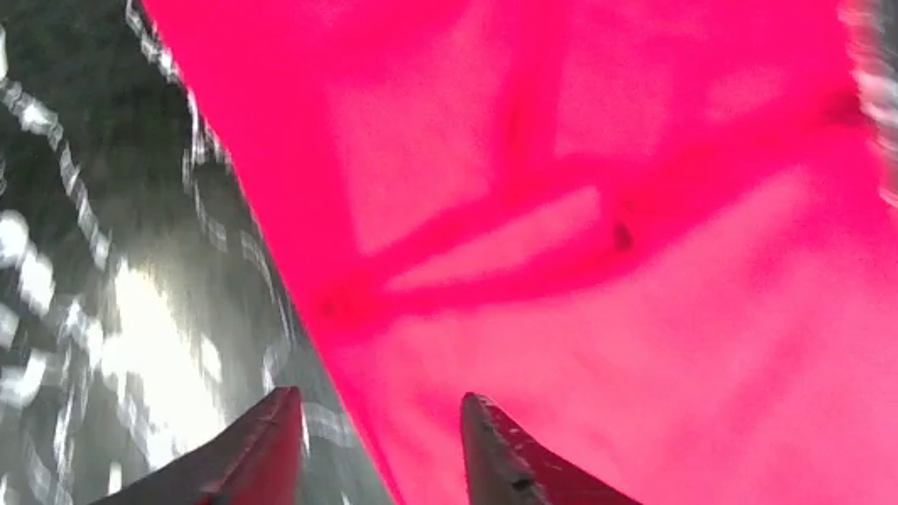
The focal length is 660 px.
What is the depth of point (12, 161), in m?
0.203
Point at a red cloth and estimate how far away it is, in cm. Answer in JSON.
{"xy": [561, 169], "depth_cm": 22.0}
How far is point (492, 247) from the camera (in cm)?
22.5
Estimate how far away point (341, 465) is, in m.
0.246
